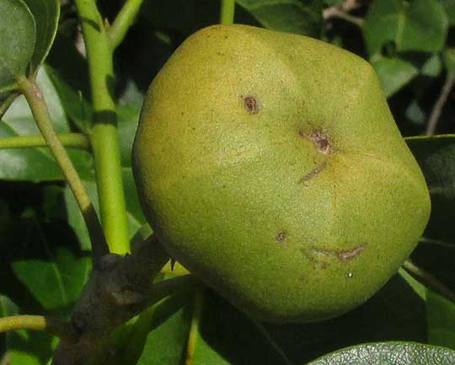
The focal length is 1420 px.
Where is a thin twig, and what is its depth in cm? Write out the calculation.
Location: (65, 167)
Edges: (24, 77), (104, 254)
Size in pixels = √((104 − 24)² + (254 − 77)²) = 194 px
Physical size ≈ 3.1 cm
Depth = focal length × physical size ÷ size in pixels = 1420 × 3.1 ÷ 194 = 22.7 cm
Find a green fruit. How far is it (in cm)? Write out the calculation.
Location: (277, 172)
Edges: (176, 50), (378, 288)
Size in pixels = √((378 − 176)² + (288 − 50)²) = 312 px
Physical size ≈ 4.3 cm
Depth = focal length × physical size ÷ size in pixels = 1420 × 4.3 ÷ 312 = 19.6 cm
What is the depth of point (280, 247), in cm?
19.3
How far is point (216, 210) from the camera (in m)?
0.193
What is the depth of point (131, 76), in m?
0.306
